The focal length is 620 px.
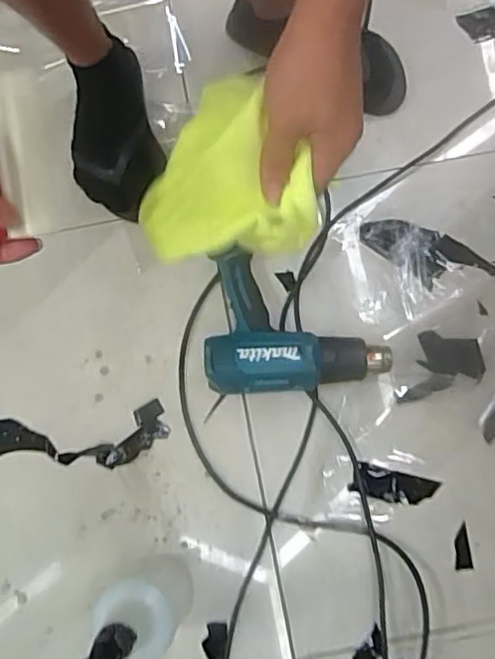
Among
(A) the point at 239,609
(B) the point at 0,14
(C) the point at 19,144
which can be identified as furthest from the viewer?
(B) the point at 0,14

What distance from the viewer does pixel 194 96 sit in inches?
35.82

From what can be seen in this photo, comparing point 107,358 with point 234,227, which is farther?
point 107,358

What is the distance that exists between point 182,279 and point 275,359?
187 millimetres

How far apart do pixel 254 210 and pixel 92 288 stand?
44.9 centimetres

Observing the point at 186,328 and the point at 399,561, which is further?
the point at 186,328

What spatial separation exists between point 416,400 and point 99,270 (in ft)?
1.501

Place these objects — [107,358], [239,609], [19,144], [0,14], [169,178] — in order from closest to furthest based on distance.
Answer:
[19,144] < [169,178] < [239,609] < [107,358] < [0,14]

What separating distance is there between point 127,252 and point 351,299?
31.1 centimetres

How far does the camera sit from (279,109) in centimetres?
41.8

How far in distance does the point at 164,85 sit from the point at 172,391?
17.66 inches

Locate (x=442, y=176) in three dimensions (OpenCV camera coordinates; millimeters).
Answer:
(273, -214, 870)

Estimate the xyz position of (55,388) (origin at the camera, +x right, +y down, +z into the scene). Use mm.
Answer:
(-255, 79, 820)

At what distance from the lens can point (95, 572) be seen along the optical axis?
2.485 feet

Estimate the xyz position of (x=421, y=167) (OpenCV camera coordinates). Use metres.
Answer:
(0.243, -0.226, 0.867)

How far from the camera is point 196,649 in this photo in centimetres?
74.1

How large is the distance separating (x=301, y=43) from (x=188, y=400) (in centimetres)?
50.5

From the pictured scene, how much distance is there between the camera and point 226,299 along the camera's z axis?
83.1 centimetres

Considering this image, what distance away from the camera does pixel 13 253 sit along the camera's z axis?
0.427 m

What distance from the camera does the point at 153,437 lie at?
31.40 inches

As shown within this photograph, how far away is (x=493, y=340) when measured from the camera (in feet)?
2.731

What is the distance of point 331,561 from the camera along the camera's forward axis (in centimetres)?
75.7

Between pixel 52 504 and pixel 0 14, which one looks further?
pixel 0 14
